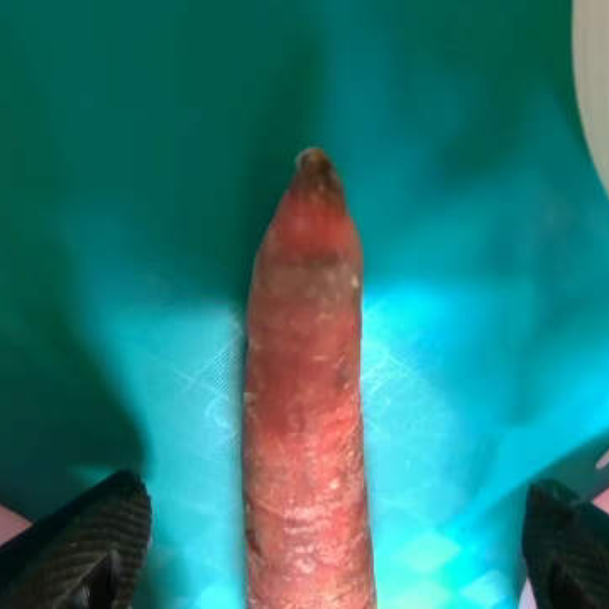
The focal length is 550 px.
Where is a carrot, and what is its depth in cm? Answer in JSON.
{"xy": [305, 481], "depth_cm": 8.2}
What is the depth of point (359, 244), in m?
0.075
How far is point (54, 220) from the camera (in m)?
0.076
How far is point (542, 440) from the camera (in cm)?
10.9
